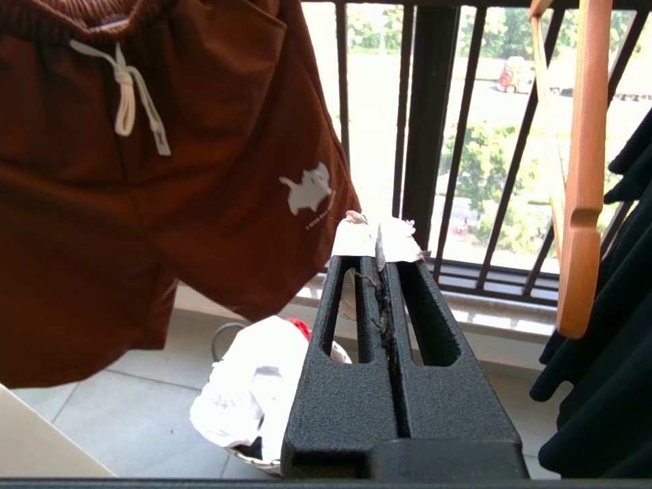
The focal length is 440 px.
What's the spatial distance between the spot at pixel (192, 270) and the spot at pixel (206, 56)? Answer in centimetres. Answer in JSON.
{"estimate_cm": 26}
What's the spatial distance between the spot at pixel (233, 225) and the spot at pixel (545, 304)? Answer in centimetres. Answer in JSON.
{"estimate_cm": 103}
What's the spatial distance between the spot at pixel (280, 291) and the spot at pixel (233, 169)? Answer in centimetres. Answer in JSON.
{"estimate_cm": 17}
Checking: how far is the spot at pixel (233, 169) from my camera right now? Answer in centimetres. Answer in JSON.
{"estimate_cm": 52}
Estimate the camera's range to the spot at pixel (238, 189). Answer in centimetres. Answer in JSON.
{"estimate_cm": 54}
